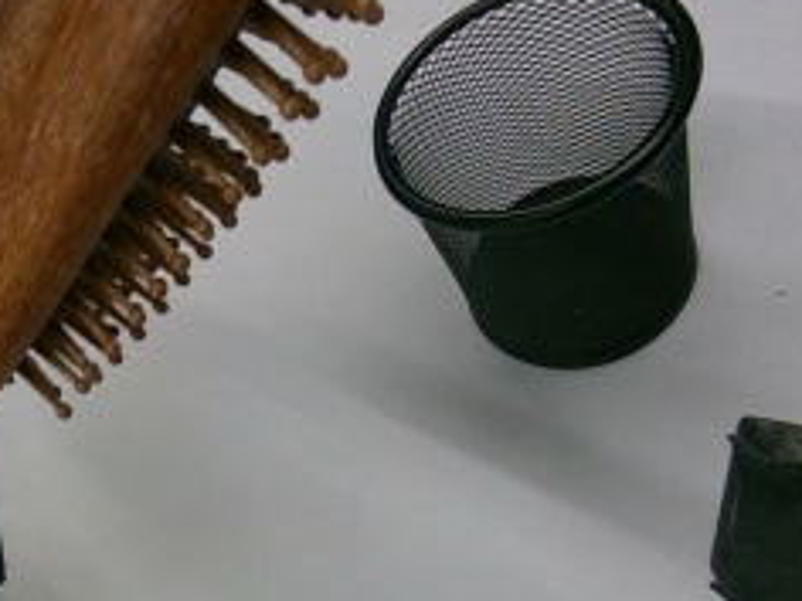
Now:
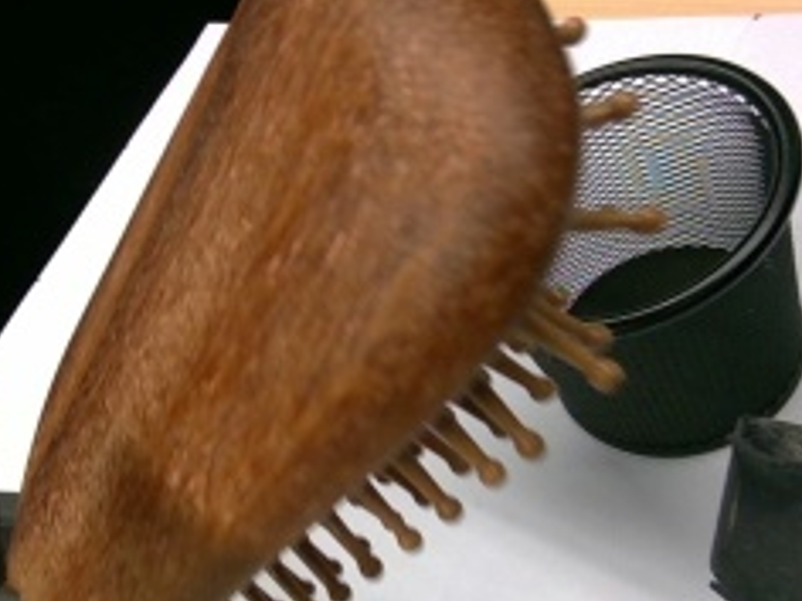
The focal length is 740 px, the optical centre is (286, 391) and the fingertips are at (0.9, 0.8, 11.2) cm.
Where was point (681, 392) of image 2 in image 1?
[578, 300]
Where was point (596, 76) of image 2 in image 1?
out of view
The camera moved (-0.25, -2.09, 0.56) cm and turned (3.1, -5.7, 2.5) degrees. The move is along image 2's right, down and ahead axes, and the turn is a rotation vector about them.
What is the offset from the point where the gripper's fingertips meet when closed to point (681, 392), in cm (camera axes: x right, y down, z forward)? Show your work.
In image 1: (578, 300)
Lens distortion: small
Corrected for the turn = (578, 300) rotated by (-3.1, 5.7, -2.5) degrees = (661, 322)
Parallax in y = 322 - 392 = -70 px
Pixels from centre = 322 - 391 = -69 px
Depth = (focal length × move down - pixels from centre × move ahead) / parallax = (740 × (-2.09) - (-69) × 0.56) / (-70) = (-1546.6 - (-38.64)) / (-70) = -1507.96 / (-70) = 21.5 cm
Right of the camera = (x - centre x) × depth / focal length = (681 - 286) × 21.5 / 740 = 11.5 cm
Down from the camera = (y - centre y) × depth / focal length = (392 - 391) × 21.5 / 740 = 0.0 cm
Offset = (right, down, depth) - fingertips = (11.5, 0.0, 21.5) - (0.9, 0.8, 11.2) = (10.6, -0.8, 10.3) cm
Would the fingertips close on that exact spot? no
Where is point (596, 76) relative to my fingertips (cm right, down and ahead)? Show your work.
In image 1: out of view, so can't triangulate
Estimated depth ≈ 21.5 cm
Right of the camera = (x - centre x) × depth / focal length = (596 - 286) × 21.5 / 740 = 9.0 cm
Down from the camera = (y - centre y) × depth / focal length = (76 - 391) × 21.5 / 740 = -9.2 cm
Offset = (right, down, depth) - fingertips = (9.0, -9.2, 21.5) - (0.9, 0.8, 11.2) = (8.1, -10.0, 10.3) cm
Would the fingertips close on that exact spot? no
